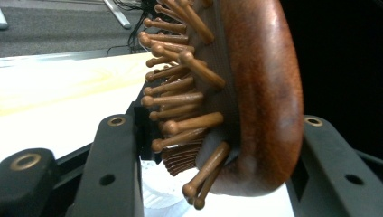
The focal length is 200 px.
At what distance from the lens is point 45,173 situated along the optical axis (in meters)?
0.061

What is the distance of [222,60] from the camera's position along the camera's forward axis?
2.93 inches

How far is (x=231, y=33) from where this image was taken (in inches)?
2.41

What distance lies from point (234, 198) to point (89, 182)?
1.082 feet

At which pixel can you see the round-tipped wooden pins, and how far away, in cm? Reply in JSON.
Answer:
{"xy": [181, 85], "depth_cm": 9.3}

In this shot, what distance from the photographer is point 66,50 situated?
3.913 feet

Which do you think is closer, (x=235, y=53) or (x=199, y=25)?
(x=235, y=53)

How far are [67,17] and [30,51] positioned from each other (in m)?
0.417

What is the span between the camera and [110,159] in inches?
2.54

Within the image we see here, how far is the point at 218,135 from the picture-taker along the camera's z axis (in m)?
0.083

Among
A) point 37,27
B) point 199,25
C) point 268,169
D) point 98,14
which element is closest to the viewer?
point 268,169

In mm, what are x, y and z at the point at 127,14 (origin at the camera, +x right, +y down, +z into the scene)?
(-567, -833, 1733)

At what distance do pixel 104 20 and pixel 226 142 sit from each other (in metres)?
1.767

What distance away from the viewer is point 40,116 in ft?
0.890

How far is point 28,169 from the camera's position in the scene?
0.061 meters

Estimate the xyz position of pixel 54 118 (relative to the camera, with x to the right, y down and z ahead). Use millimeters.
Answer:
(-196, 15, 279)

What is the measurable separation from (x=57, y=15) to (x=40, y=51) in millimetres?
366
